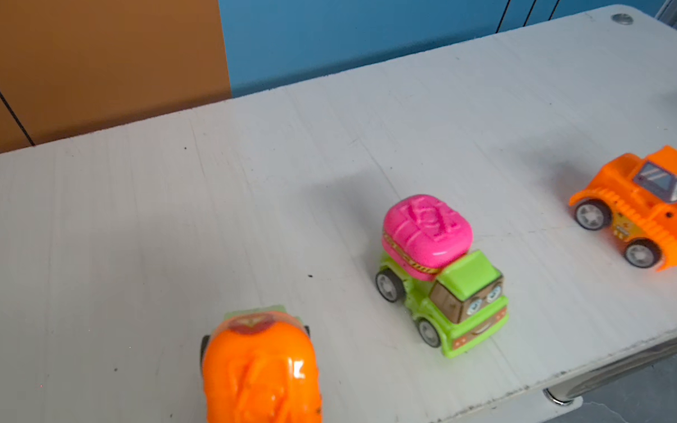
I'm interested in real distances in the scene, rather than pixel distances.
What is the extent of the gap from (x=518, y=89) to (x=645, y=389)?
459 mm

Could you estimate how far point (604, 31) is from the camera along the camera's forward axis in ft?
1.006

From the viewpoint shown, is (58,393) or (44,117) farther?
(44,117)

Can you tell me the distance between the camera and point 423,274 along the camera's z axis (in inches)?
5.57

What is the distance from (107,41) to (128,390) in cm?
29.7

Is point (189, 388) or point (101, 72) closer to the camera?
point (189, 388)

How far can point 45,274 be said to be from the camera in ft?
0.490

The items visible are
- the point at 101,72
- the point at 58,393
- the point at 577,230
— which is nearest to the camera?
the point at 58,393

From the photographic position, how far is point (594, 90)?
0.261 metres

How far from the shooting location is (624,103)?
25.5 cm

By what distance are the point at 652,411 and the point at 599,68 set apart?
0.433 meters

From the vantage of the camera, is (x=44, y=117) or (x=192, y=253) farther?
(x=44, y=117)

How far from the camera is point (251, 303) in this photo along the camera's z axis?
0.152m

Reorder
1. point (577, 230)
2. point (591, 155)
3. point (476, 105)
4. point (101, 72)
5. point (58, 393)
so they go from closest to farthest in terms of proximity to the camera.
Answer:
point (58, 393)
point (577, 230)
point (591, 155)
point (476, 105)
point (101, 72)

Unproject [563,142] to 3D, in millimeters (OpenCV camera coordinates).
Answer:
(116, -32, 230)

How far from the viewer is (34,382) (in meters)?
0.121

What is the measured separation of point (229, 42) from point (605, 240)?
1.056 feet

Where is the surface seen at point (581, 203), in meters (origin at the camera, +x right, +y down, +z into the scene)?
(0.105, -0.002, 0.192)

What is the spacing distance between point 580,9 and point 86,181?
0.588 m

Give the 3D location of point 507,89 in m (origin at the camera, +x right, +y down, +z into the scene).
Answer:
(0.098, -0.067, 0.258)

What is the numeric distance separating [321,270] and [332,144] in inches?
3.08

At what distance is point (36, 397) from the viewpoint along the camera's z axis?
0.118 m

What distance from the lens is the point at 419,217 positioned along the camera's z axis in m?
0.144
